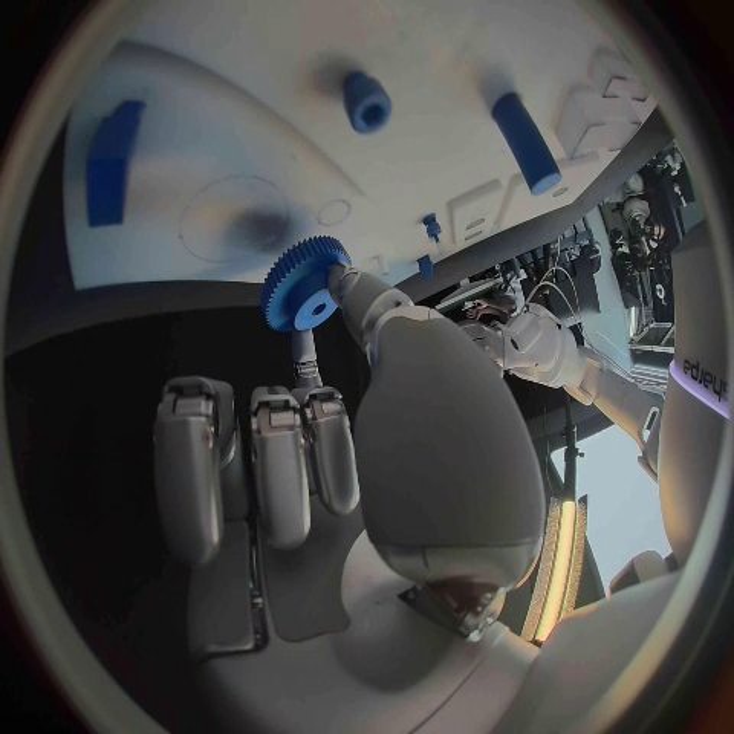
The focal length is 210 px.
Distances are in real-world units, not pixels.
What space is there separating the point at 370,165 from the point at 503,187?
150mm

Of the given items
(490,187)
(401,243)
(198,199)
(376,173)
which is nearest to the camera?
(198,199)

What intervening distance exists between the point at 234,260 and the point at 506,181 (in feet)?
0.764

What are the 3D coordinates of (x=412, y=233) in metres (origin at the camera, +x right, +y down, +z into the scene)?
(0.053, -0.111, 0.195)

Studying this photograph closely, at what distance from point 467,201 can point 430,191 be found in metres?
0.043

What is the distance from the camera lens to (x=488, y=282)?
136.5cm

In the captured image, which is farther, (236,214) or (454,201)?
(454,201)

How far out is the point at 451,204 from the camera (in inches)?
6.07

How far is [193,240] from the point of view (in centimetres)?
8.4

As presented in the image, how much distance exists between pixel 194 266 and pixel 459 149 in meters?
0.173

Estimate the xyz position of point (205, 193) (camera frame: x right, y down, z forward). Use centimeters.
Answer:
(-7.0, -6.2, 6.5)

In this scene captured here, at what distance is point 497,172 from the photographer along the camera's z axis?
0.388 feet

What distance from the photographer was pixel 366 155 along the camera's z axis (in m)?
0.075

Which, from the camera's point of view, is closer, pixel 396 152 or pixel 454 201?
pixel 396 152

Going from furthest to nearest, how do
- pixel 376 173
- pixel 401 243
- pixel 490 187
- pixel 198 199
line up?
pixel 401 243 > pixel 490 187 > pixel 376 173 > pixel 198 199

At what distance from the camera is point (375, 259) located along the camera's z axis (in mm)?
227

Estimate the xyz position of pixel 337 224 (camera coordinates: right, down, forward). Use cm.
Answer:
(-1.7, -8.3, 13.7)

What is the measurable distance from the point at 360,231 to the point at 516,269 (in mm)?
1365

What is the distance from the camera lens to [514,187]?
0.132m

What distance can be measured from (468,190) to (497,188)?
2.9cm

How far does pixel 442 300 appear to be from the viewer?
1.723 metres

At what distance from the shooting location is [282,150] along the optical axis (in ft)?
0.218

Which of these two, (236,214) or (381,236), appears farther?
(381,236)
